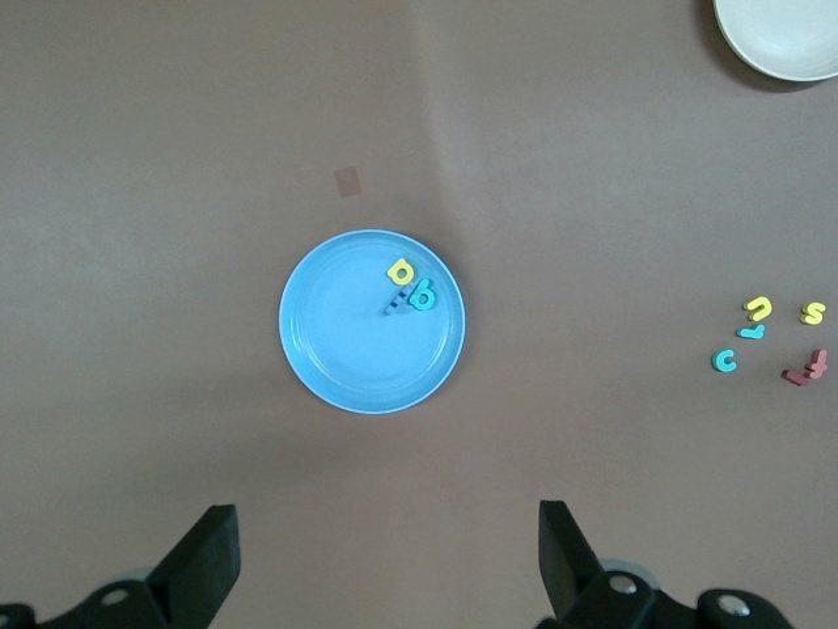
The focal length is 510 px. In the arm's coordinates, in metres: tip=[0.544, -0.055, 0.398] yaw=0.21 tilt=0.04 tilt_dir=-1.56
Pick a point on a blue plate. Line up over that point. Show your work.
Blue plate: at (371, 361)
Spot straight below the gripper: (416, 332)
Offset right in the picture ≈ -0.051 m
Offset up in the picture ≈ -0.031 m
Picture right, in the arm's axes = (cos(yaw), sin(yaw)) = (cos(0.21), sin(0.21)) = (0.978, 0.208)
Picture up, in the arm's axes = (-sin(yaw), cos(yaw)) = (-0.208, 0.978)
Move = offset right · picture right + offset up · picture up = -0.051 · (0.978, 0.208) + (-0.031) · (-0.208, 0.978) = (-0.043, -0.041) m
Goal = tip + move = (0.544, -0.055) + (-0.043, -0.041) = (0.501, -0.096) m
Length of the move = √((-0.043)² + (-0.041)²) = 0.059 m
Lined up to begin with (within 0.02 m)? 0.059 ≥ 0.02, so no
